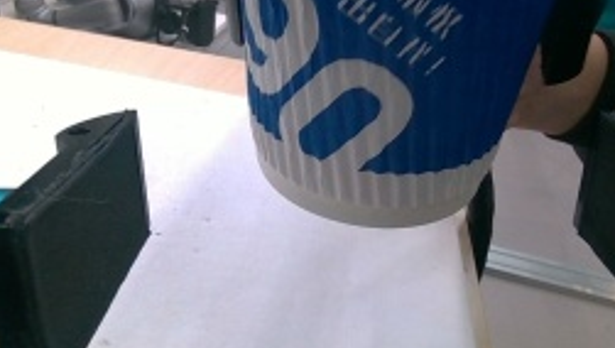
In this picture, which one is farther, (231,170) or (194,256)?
(231,170)

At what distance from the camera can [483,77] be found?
8.9 cm

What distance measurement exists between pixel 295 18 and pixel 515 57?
39mm

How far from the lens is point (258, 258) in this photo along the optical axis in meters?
0.333

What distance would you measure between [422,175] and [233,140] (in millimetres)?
344

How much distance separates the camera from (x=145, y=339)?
0.277m

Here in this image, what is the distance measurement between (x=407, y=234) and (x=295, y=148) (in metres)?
0.283

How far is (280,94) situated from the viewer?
96 millimetres

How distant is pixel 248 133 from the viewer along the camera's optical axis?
0.445 metres

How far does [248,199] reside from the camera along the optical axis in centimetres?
37.6

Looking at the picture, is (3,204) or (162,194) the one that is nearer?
(3,204)

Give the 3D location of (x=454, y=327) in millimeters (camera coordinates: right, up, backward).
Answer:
(84, -87, -311)

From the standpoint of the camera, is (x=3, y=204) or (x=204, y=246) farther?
(x=204, y=246)

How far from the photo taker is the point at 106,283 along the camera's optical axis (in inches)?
3.38

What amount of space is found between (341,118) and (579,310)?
4.452 ft

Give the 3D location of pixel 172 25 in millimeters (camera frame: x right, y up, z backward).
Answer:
(-491, 541, -1908)

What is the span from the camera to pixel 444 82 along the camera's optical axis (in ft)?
0.286
